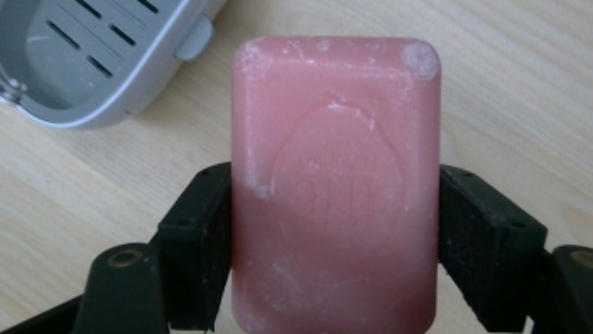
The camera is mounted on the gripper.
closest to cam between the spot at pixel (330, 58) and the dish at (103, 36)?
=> It's the spot at pixel (330, 58).
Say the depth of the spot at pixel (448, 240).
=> Approximately 8.7 centimetres.
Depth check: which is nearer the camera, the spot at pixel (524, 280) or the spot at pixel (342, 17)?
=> Looks like the spot at pixel (524, 280).
